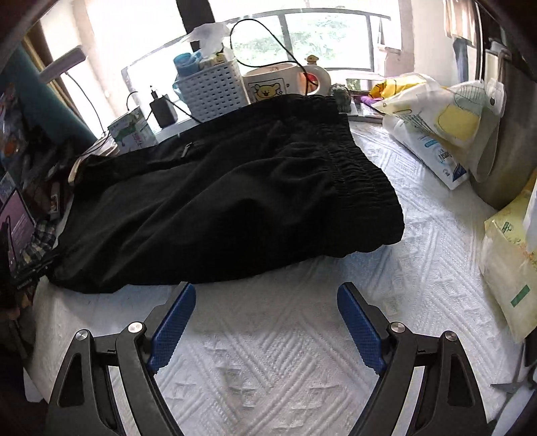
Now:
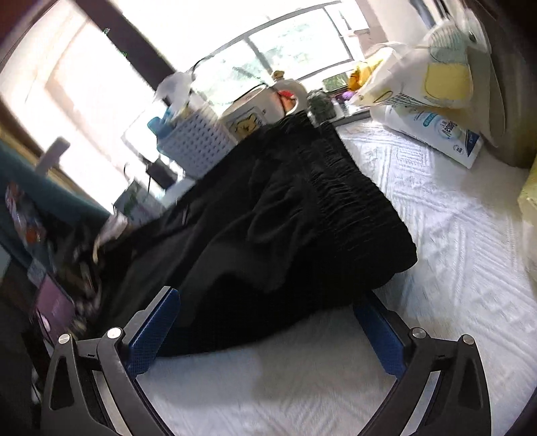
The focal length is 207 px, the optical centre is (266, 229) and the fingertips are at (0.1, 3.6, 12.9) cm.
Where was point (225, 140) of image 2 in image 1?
[241, 97]
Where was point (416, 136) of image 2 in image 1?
[415, 152]
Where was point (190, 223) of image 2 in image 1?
[192, 157]
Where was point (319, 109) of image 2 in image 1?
[338, 100]
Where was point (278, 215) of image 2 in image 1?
[301, 168]
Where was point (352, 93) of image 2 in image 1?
[372, 99]
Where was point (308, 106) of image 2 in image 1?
[330, 94]
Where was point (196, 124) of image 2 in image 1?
[222, 74]
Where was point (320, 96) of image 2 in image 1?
[344, 91]
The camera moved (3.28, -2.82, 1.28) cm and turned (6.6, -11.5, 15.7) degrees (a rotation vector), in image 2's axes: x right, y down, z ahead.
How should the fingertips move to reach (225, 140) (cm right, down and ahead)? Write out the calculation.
Match in image 1: (241, 97)
Lens distortion: too large to triangulate
Depth ≈ 29.6 cm
Right of the camera ≈ -6.4 cm
Down from the camera ≈ -13.9 cm
From the fingertips = (right, down, depth) − fingertips = (-6.4, -13.9, 29.6) − (0.1, 3.6, 12.9) = (-6.5, -17.5, 16.7) cm
Between the fingers? no
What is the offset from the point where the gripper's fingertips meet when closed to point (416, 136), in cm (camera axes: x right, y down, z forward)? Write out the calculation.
Match in image 1: (415, 152)
Lens distortion: significant, but it mostly cancels in the depth
With the camera's turn undone = (415, 152) rotated by (-6.6, 11.5, -15.7) degrees = (450, 120)
Parallax in x = 450 − 416 = 34 px
Pixels from centre = 450 − 266 = 184 px
Depth = (focal length × move right − pixels from centre × move ahead) / parallax = (207 × 3.28 − 184 × 1.28) / 34 = (678.96 − 235.52) / 34 = 443.44 / 34 = 13.0 cm
Right of the camera ≈ 13.0 cm
Down from the camera ≈ -8.1 cm
From the fingertips = (right, down, depth) − fingertips = (13.0, -8.1, 13.0) − (0.1, 3.6, 12.9) = (12.9, -11.7, 0.1) cm
Between the fingers? no
